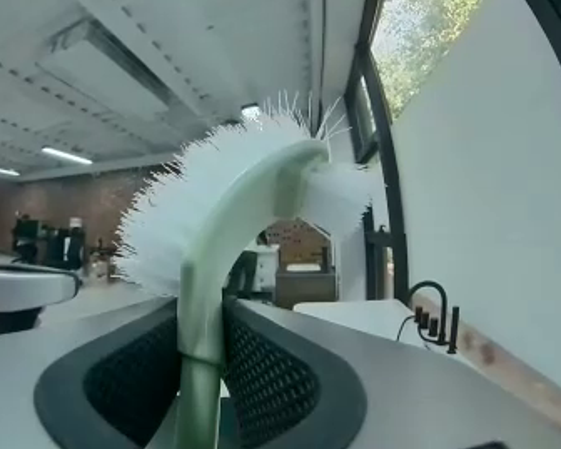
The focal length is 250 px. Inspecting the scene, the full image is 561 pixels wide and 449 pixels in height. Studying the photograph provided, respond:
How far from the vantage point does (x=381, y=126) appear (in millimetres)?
2523

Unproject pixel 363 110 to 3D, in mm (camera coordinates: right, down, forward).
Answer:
(1270, -1575, 3485)

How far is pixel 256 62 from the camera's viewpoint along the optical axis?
3.266 meters

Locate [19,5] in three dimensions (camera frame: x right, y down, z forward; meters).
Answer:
(-2.753, -2.321, 1.075)

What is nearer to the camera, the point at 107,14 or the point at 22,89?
the point at 107,14

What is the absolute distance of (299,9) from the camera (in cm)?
233.6

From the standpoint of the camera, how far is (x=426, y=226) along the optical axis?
1997 millimetres

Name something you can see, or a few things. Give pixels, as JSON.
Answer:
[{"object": "brush", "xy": [226, 184]}]

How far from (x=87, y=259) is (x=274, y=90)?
6671 millimetres

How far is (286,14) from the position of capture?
7.836ft

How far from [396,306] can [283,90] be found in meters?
3.754

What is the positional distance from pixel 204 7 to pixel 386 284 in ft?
13.511

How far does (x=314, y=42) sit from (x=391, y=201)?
2.016 metres

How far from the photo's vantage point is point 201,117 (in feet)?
14.520

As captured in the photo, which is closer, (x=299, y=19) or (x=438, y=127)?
(x=438, y=127)

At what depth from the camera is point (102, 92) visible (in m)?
2.685

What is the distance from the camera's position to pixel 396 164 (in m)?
2.452

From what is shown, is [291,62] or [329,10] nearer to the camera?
[329,10]
